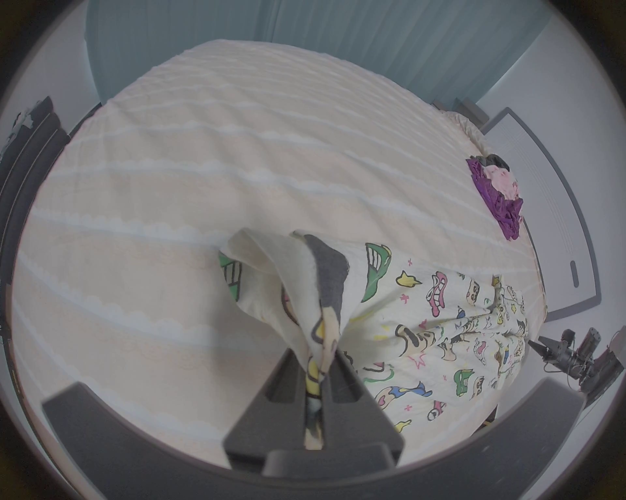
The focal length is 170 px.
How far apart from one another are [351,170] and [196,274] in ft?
0.676

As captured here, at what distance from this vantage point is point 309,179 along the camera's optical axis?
0.176 meters

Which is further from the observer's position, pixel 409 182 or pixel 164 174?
pixel 409 182

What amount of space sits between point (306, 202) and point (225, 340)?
13.9 centimetres

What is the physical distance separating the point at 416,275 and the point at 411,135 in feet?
1.252

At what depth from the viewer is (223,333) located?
10.7 cm

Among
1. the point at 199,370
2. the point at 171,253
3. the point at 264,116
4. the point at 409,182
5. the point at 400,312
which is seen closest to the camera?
the point at 199,370

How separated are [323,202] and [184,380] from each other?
0.198 m

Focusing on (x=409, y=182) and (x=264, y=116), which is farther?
(x=409, y=182)

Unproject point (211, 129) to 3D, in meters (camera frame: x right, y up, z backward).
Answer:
(-0.129, 0.155, -0.167)

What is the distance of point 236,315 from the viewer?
4.49 inches

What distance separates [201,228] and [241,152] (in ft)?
0.328

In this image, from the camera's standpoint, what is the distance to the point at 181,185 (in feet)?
0.437

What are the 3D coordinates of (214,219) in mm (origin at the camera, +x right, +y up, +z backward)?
(-84, 26, -133)

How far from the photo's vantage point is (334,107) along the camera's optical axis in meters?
0.265

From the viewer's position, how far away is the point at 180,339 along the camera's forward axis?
0.313 ft

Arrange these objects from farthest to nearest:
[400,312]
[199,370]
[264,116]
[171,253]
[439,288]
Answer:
[264,116] → [439,288] → [400,312] → [171,253] → [199,370]

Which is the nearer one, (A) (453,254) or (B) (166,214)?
(B) (166,214)

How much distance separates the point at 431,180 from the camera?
0.271m

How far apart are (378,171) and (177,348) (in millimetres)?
297

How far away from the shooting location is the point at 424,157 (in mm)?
305

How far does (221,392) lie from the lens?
90mm

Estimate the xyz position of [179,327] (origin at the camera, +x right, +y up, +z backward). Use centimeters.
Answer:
(-9.8, -5.8, -9.8)
